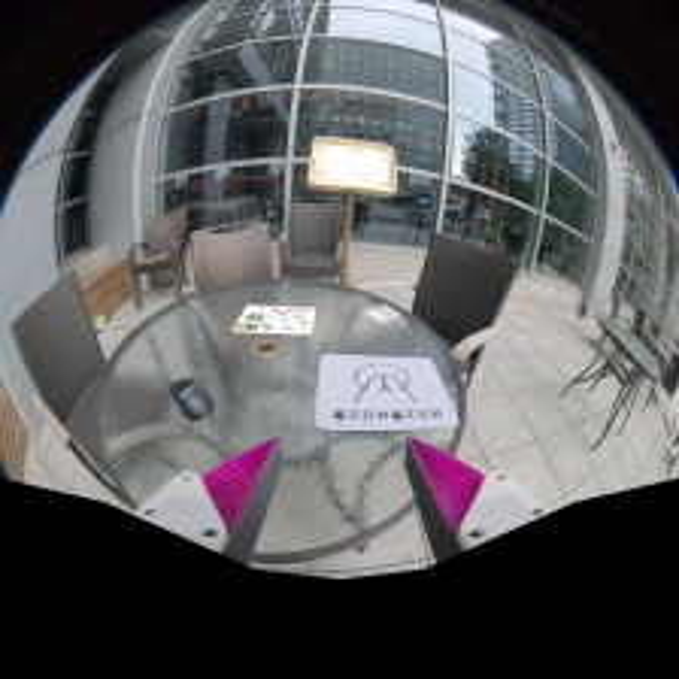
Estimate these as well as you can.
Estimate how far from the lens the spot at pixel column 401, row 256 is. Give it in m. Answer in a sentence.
In this image, the depth of the spot at pixel column 401, row 256 is roughly 3.04 metres.

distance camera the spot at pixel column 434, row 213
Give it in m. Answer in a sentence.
In this image, the depth of the spot at pixel column 434, row 213 is roughly 2.81 metres.

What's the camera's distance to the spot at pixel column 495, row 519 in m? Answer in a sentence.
Relative to the camera, the spot at pixel column 495, row 519 sits at a depth of 0.06 metres.

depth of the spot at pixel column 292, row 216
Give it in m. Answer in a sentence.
The spot at pixel column 292, row 216 has a depth from the camera of 2.47 metres.

